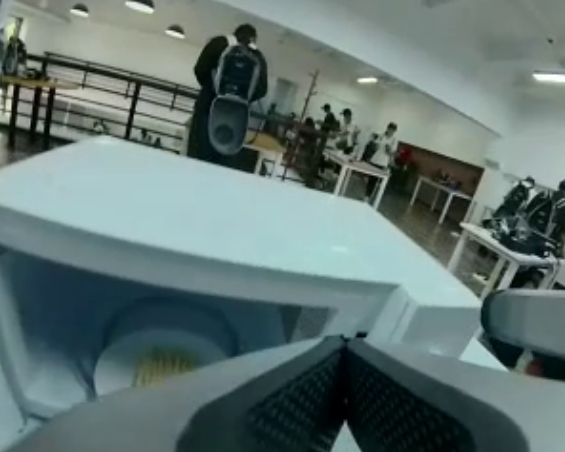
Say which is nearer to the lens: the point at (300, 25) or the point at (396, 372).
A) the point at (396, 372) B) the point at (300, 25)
A

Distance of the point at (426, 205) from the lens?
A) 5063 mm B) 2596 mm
A

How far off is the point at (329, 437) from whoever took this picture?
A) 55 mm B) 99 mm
B

